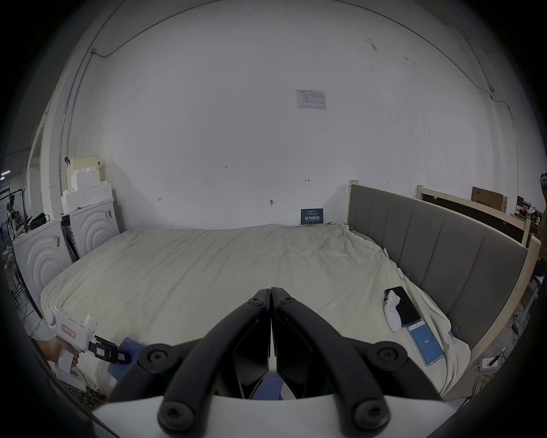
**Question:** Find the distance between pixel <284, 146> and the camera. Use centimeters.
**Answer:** Seen from the camera, pixel <284, 146> lies at a depth of 110.0 centimeters.

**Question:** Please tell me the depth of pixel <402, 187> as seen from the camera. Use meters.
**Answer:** The camera is separated from pixel <402, 187> by 1.165 meters.

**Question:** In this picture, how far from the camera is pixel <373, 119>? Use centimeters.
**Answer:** The camera is separated from pixel <373, 119> by 100.7 centimeters.

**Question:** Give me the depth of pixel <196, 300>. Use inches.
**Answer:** In camera coordinates, pixel <196, 300> has a depth of 18.8 inches.

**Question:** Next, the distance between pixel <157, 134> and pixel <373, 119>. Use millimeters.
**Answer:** From pixel <157, 134> to pixel <373, 119> it is 1832 millimeters.

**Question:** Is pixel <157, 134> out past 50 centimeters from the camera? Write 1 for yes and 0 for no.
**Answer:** 1

